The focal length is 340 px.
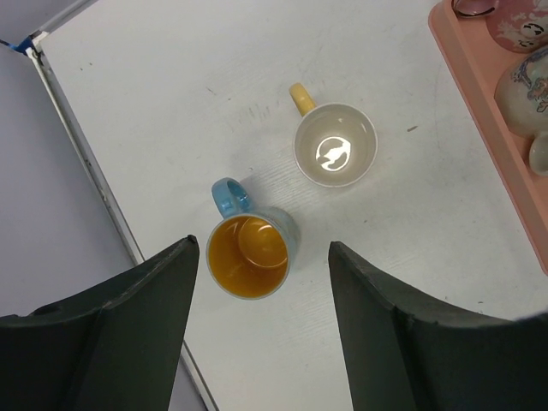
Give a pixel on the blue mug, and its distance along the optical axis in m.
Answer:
(248, 255), 0.438 m

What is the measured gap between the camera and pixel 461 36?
1.155ft

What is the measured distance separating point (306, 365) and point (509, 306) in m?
0.256

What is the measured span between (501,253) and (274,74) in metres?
0.348

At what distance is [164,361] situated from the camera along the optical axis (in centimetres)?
10.8

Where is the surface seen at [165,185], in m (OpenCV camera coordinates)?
(-0.145, -0.033, 0.458)

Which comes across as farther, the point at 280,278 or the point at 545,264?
the point at 545,264

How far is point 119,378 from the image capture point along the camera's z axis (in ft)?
0.253

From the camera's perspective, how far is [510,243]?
0.389 metres

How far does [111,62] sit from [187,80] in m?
0.115

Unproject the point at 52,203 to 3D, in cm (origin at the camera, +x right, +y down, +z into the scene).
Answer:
(-28.5, -0.8, 43.3)

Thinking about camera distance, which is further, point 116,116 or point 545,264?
point 116,116

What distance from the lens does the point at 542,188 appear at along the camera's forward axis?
1.207 ft

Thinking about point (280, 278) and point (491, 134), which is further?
point (491, 134)

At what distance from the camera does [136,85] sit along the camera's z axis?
45.7 cm

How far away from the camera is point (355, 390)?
0.101m

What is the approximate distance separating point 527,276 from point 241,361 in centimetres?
36.9

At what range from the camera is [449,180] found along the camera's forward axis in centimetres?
39.7
